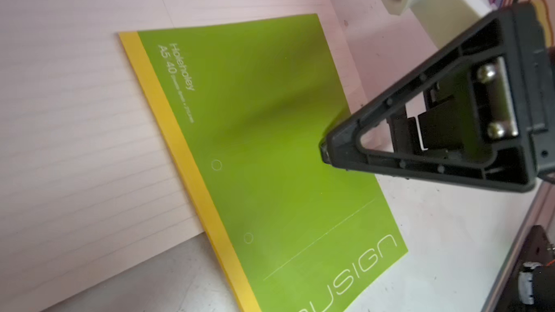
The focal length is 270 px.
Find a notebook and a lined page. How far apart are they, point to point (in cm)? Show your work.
Notebook: at (242, 88), depth ~ 19.4 cm
Lined page: at (52, 197), depth ~ 13.4 cm
Offset in the image plane ~ 10.5 cm
Depth offset = 19.4 - 13.4 = 6.0 cm
Distance = sqrt(offset in the image plane**2 + depth offset**2) = sqrt(10.5**2 + 6.0**2) = 12.1 cm
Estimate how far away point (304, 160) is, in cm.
20.9
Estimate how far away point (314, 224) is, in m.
0.204
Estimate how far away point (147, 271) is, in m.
0.150
